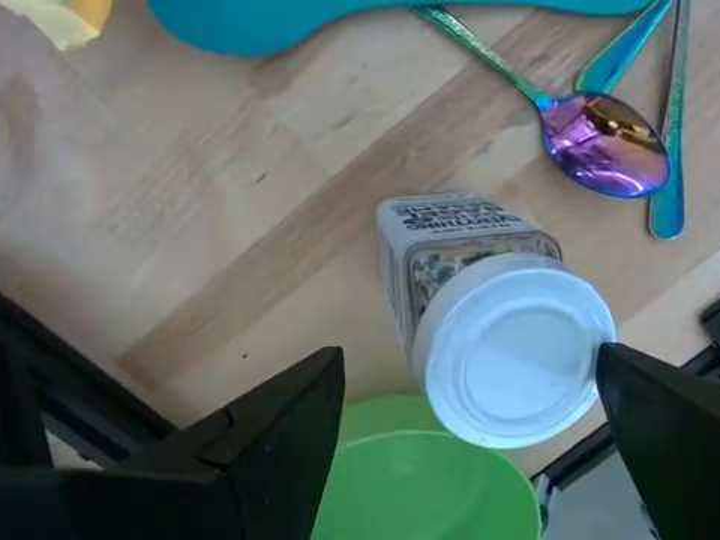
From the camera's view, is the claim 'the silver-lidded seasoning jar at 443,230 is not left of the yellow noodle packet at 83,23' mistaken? No.
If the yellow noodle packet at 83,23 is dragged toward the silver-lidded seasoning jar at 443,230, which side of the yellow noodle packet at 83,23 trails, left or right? Left.
